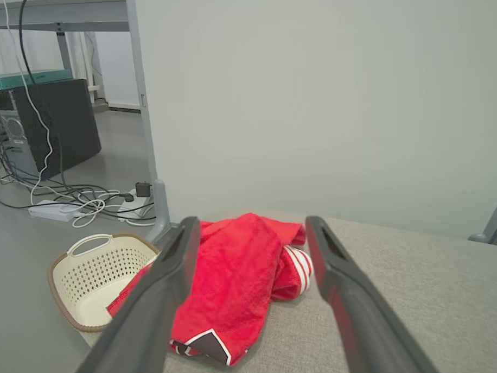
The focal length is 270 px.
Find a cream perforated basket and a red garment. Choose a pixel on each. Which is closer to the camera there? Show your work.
Cream perforated basket: at (90, 274), depth ~ 74.8 cm
Red garment: at (254, 270), depth ~ 26.0 cm
Compare the depths: 26.0 < 74.8
Closer: red garment
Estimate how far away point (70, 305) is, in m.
0.632
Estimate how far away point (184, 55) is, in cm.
67.6
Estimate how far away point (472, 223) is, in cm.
68.9
